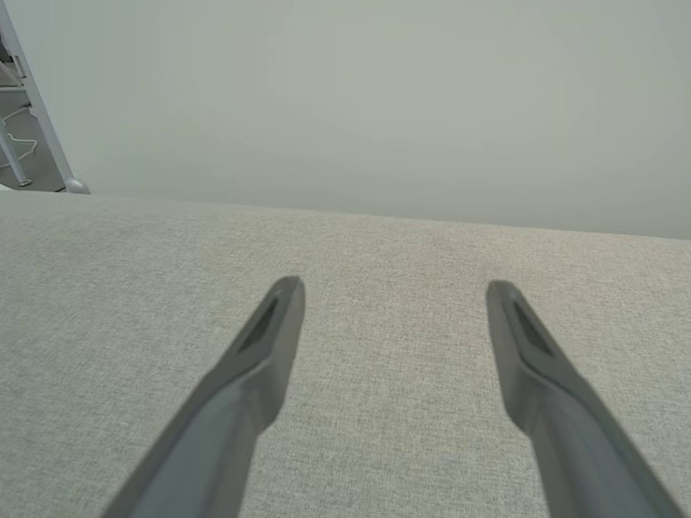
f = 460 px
Question: How far does the spot at (299, 133) lie from the point of view of this shot?
Answer: About 0.611 m.

Question: How far apart, point to point, are the spot at (522, 174) and the spot at (340, 158)?
Answer: About 0.236 m.

Question: Can you tell how much farther the camera is from the spot at (340, 158) than from the spot at (458, 420)?
Answer: About 0.376 m.

Question: What depth would a depth sensor at the camera report for the spot at (211, 138)?
Answer: About 0.661 m.

Question: The spot at (458, 420) is how far from the spot at (181, 471)?
Answer: About 0.198 m.

